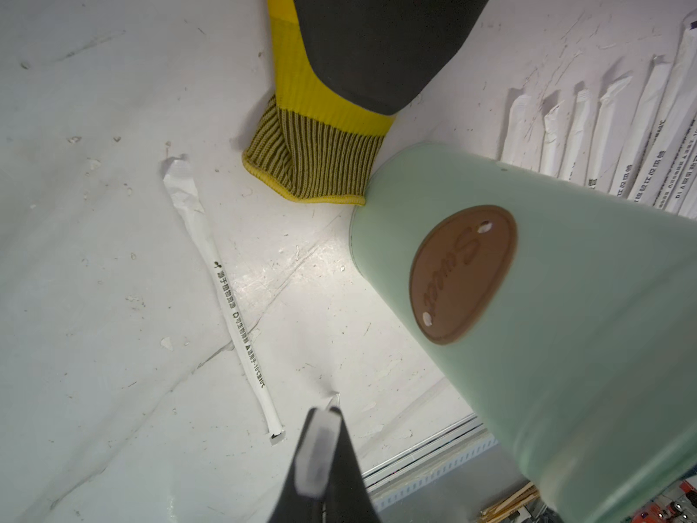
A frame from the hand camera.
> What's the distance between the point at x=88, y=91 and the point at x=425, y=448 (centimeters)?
48.3 cm
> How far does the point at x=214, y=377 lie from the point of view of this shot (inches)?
8.2 in
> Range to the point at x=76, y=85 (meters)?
0.110 m
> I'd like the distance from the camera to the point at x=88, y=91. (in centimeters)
11.3 cm
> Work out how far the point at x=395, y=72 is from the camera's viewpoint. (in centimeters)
14.4 cm
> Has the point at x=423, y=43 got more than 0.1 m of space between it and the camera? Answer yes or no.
yes
